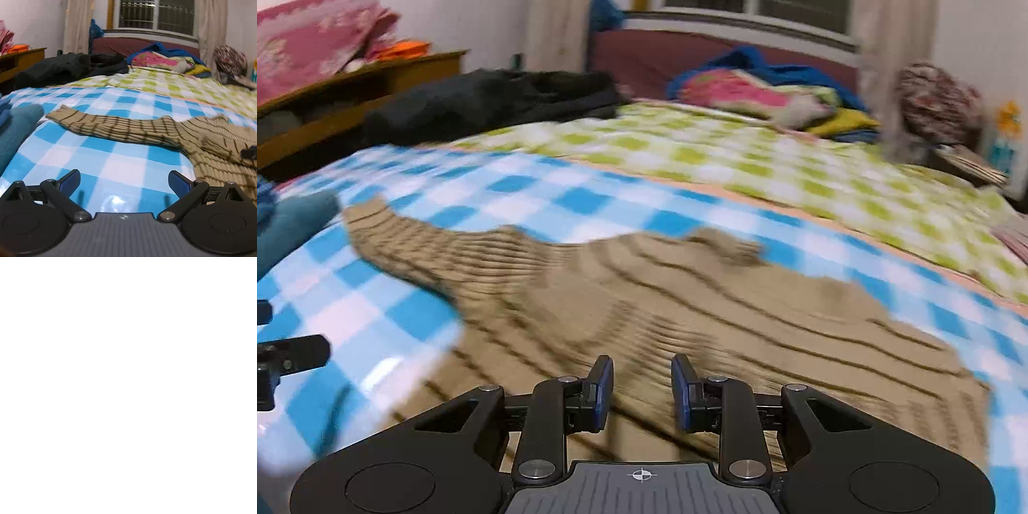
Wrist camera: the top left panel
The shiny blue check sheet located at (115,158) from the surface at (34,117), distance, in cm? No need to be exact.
It comes to 19 centimeters.
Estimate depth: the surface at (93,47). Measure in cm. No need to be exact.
The camera is 196 centimeters from the surface at (93,47).
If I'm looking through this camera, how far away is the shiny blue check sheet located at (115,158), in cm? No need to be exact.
Maybe 21 centimeters.
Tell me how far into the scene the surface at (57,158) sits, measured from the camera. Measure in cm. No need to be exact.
20 centimeters, roughly.
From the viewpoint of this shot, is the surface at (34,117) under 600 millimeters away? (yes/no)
Yes
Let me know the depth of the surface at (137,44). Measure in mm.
The surface at (137,44) sits about 1791 millimeters away.
